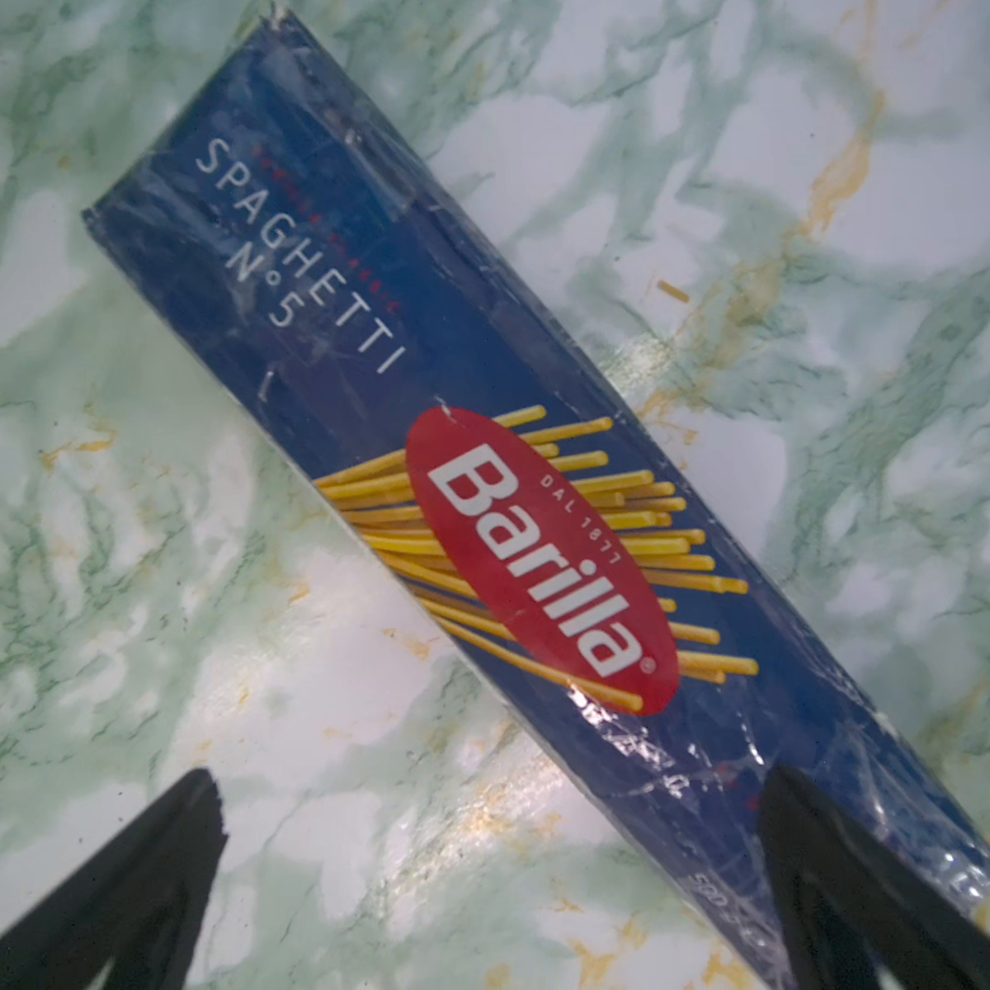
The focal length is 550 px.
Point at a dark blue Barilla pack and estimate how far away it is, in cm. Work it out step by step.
Position in the image: (508, 479)
Endpoints: (438, 623), (648, 437)
Apparent size = sqrt((648 - 438)**2 + (623 - 437)**2) = 281 px
Real size ~ 6.2 cm
Distance from the camera = focal length * real size / apparent size = 550 * 6.2 / 281 = 12.1 cm
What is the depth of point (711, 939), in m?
0.173
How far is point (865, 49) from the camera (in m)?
0.148
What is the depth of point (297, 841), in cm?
18.3
